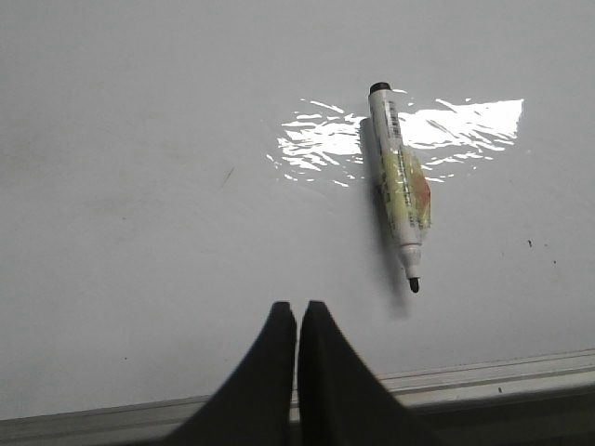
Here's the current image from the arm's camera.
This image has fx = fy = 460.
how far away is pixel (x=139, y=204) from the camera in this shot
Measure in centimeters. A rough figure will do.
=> approx. 28 centimeters
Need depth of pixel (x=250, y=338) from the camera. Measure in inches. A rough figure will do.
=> approx. 10 inches
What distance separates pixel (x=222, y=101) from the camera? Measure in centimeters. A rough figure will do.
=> approx. 31 centimeters
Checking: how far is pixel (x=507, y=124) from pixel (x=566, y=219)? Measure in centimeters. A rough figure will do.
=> approx. 7 centimeters
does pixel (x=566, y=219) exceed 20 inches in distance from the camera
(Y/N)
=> N
